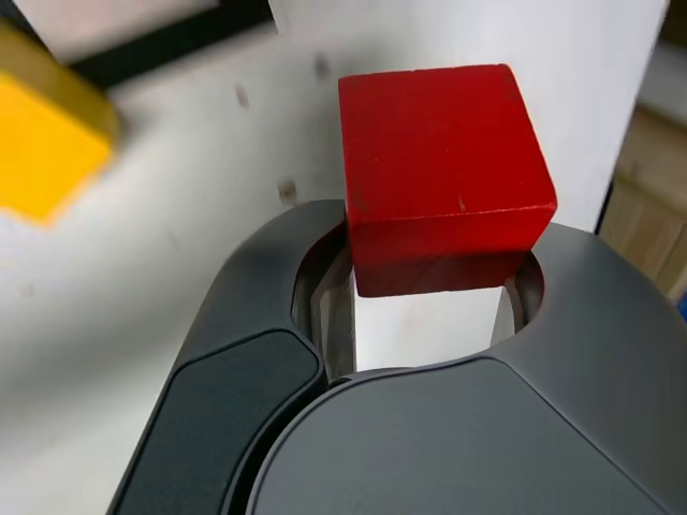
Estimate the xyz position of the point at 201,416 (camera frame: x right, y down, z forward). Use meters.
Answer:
(-0.021, 0.024, 0.064)

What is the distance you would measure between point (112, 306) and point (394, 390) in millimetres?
213

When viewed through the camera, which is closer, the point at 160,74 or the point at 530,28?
the point at 160,74

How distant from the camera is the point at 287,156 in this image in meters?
0.21

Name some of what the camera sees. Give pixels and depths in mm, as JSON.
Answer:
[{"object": "red cube", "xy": [446, 173], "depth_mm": 82}]

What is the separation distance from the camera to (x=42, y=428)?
0.868 ft

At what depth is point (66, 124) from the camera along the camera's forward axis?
0.423 ft

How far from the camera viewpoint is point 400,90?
0.09 metres

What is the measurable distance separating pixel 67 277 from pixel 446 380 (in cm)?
20.9

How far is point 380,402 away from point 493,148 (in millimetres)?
55

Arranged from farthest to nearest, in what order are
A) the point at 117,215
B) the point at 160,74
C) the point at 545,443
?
the point at 117,215 > the point at 160,74 > the point at 545,443

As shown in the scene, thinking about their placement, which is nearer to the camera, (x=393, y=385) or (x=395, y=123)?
(x=393, y=385)

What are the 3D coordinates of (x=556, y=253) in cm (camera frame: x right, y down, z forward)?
(4.6, -0.1, 8.8)

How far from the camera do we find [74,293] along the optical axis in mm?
213

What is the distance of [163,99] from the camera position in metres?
0.17

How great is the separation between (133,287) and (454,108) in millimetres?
198

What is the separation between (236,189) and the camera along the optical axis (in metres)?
0.21

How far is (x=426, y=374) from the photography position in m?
0.06
